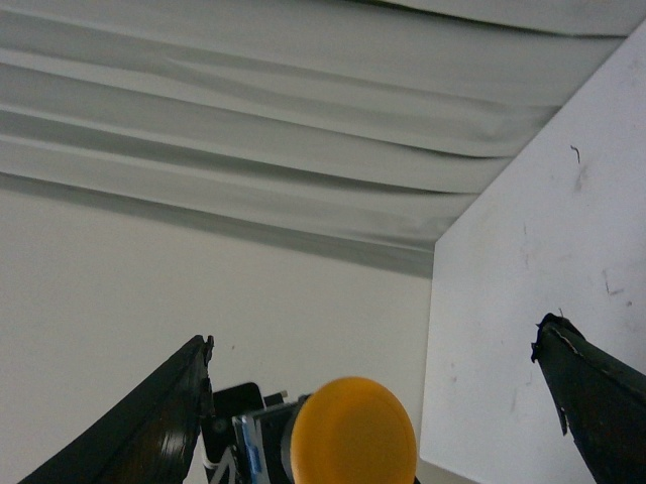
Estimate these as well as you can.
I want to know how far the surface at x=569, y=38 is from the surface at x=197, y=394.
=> 520 millimetres
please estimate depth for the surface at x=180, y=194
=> 839 millimetres
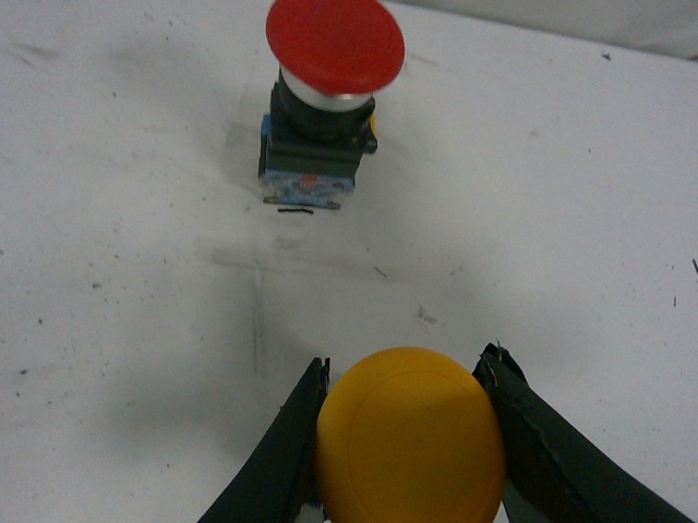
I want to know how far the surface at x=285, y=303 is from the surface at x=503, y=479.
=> 106 millimetres
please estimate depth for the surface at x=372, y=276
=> 178 millimetres
